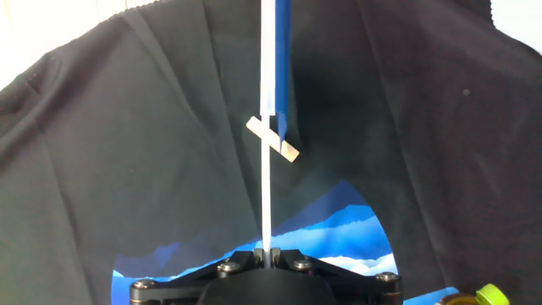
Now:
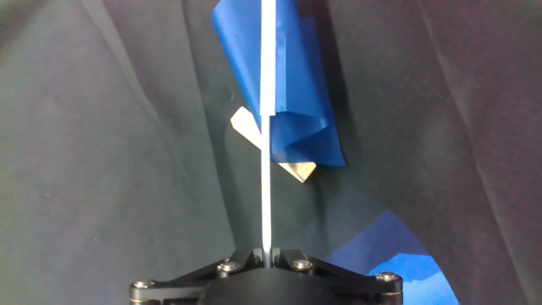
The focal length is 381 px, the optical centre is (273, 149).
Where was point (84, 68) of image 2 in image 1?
[148, 87]
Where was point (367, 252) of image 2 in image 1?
[330, 205]
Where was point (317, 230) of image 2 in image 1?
[300, 192]
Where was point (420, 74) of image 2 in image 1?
[369, 91]
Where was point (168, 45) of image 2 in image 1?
[203, 71]
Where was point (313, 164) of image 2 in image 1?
[297, 151]
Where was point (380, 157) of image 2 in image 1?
[341, 146]
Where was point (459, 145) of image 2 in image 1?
[391, 138]
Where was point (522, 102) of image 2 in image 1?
[434, 109]
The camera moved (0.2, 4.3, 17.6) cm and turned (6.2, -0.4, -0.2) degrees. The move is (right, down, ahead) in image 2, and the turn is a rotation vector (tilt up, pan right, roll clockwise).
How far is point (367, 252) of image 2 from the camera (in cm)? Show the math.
Same point in image 1: (330, 205)
Lens distortion: small
Without the rotation = (330, 205) rotated by (-6.2, 0.4, 0.2) degrees = (334, 248)
Parallax in x = 334 - 367 = -33 px
Pixels from centre = 334 - 273 = 61 px
Depth = (focal length * move right - pixels from centre * move ahead) / parallax = (381 * 0.2 - 61 * 17.6) / (-33) = (76.2 - 1073.6) / (-33) = -997.4 / (-33) = 30.2 cm
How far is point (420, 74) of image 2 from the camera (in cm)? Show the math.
Same point in image 1: (369, 91)
Lens distortion: small
Without the rotation = (369, 91) rotated by (-6.2, 0.4, 0.2) degrees = (371, 133)
Parallax in y = 133 - 74 = 59 px
Pixels from centre = 133 - 149 = -16 px
Depth = (focal length * move down - pixels from centre * move ahead) / parallax = (381 * 4.3 - (-16) * 17.6) / 59 = (1638.3 - (-281.6)) / 59 = 1919.9 / 59 = 32.5 cm
